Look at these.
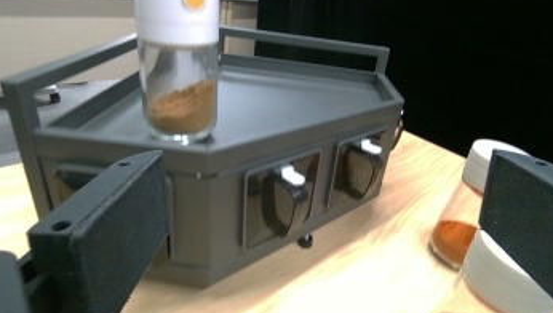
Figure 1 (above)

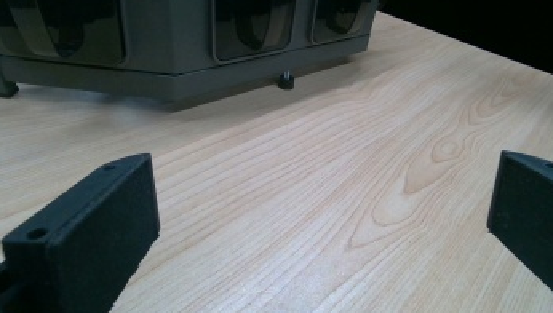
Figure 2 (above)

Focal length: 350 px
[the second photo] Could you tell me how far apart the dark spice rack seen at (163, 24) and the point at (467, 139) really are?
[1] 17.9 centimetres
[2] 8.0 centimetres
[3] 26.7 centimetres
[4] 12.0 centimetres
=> [3]
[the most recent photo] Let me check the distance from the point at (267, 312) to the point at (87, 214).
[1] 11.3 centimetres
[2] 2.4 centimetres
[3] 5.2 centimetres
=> [1]
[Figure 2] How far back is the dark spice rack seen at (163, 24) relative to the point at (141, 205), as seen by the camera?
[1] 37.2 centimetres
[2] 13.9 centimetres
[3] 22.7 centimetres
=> [2]
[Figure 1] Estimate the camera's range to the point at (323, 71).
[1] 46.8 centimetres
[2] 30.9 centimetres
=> [1]
